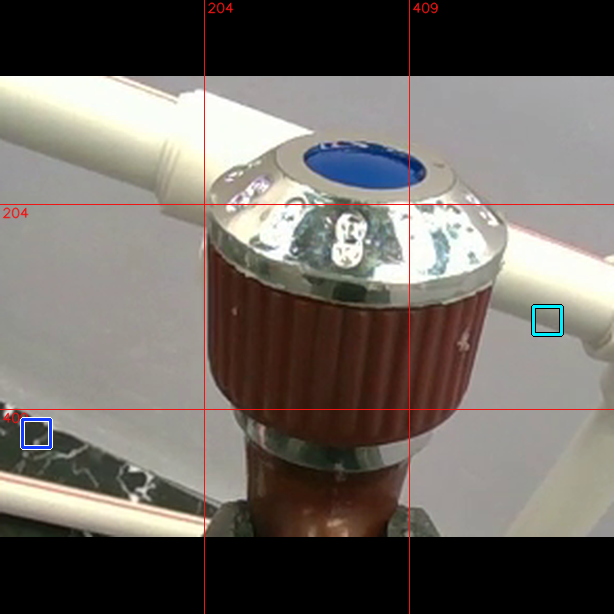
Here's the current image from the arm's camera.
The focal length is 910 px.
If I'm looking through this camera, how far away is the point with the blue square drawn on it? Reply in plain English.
It's about 66.7 cm away.
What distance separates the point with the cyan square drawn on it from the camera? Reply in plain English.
I'd say 27.1 cm.
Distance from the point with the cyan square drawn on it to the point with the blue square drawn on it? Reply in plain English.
Roughly 48.6 cm in a straight line.
